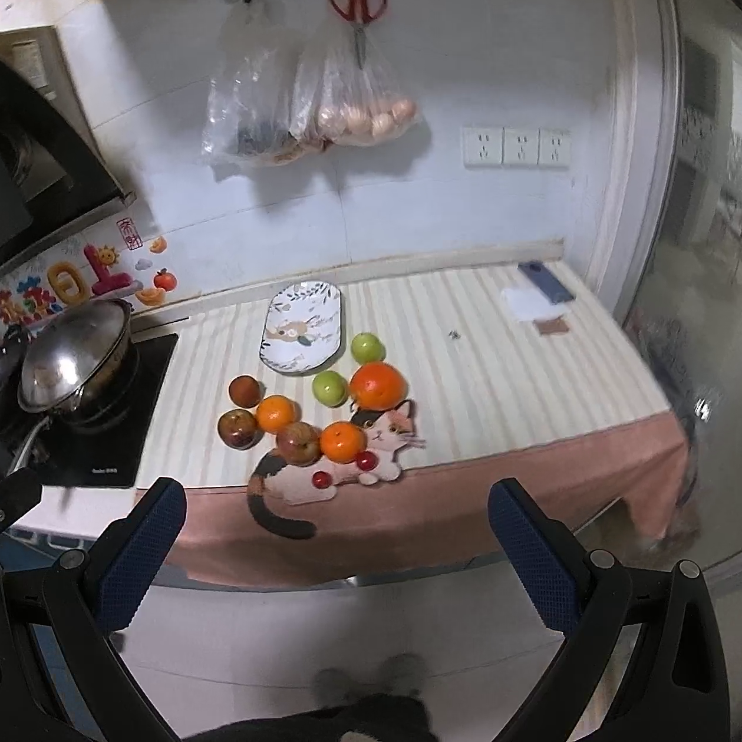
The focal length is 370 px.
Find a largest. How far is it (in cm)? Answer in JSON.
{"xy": [379, 385], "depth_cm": 55.4}
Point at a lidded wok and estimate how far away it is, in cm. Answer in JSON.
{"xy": [73, 359], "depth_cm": 55.6}
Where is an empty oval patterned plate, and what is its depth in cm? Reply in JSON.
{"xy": [302, 326], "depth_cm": 75.6}
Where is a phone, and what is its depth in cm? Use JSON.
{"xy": [545, 282], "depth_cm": 72.8}
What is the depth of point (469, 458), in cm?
50.8
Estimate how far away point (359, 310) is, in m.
0.769
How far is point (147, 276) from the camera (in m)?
0.784
